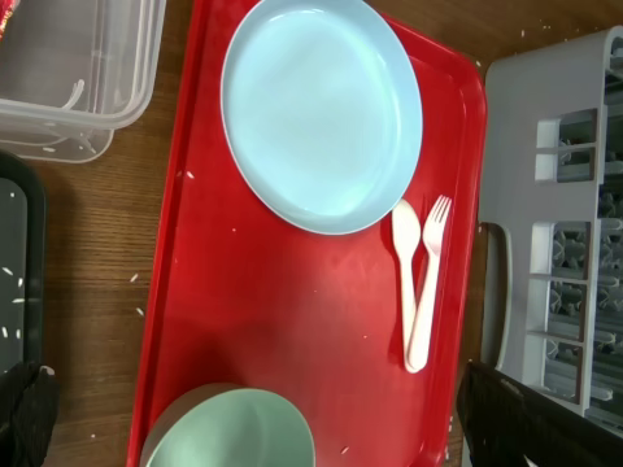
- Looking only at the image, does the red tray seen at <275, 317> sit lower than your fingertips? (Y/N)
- N
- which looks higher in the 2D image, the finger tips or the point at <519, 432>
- the finger tips
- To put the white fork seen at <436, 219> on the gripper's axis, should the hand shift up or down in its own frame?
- down
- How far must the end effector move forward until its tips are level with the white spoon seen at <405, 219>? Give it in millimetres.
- around 267 mm
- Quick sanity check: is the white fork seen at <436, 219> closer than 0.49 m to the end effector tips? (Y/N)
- Y
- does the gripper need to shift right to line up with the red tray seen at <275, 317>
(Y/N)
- Y
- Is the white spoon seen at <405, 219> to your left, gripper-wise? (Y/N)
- N
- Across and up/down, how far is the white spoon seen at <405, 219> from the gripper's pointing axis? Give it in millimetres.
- right by 130 mm; down by 78 mm
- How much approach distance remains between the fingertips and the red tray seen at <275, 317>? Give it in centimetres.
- around 19.0 cm
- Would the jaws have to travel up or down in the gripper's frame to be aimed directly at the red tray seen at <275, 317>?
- down
